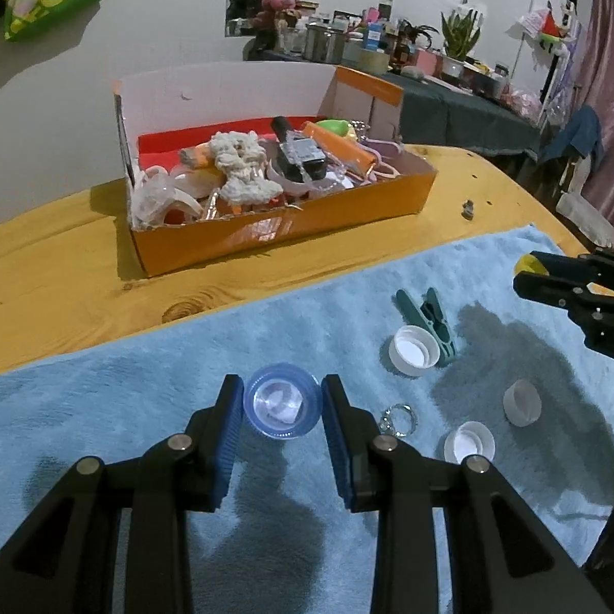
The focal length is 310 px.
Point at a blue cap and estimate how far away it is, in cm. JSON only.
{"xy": [280, 402], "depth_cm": 12.0}
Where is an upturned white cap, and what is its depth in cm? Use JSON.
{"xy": [414, 350], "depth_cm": 18.1}
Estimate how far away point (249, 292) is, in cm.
21.8
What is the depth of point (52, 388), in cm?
15.0
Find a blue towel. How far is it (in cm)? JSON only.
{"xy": [127, 373], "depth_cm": 16.5}
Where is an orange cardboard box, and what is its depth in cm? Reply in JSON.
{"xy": [280, 225], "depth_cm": 22.4}
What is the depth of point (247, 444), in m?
0.149
